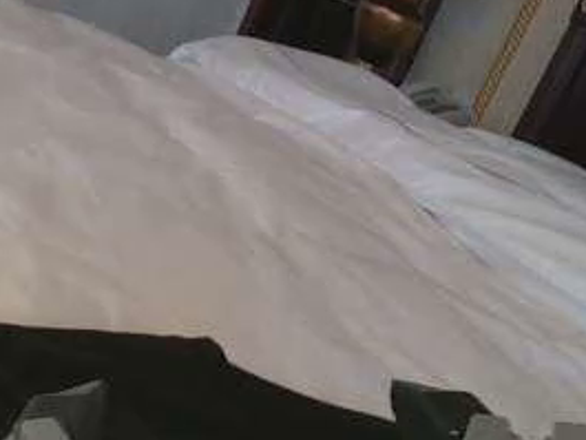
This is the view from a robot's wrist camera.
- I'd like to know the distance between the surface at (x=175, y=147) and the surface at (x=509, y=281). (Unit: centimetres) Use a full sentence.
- The real-world distance between the surface at (x=175, y=147) and the surface at (x=509, y=281) is approximately 40 centimeters.
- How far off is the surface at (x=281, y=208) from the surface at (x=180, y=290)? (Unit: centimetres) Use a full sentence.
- Measured point to point, the surface at (x=180, y=290) and the surface at (x=281, y=208) are 28 centimeters apart.
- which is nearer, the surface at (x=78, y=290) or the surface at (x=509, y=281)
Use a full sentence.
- Between the surface at (x=78, y=290) and the surface at (x=509, y=281), the one closer to the camera is the surface at (x=78, y=290).
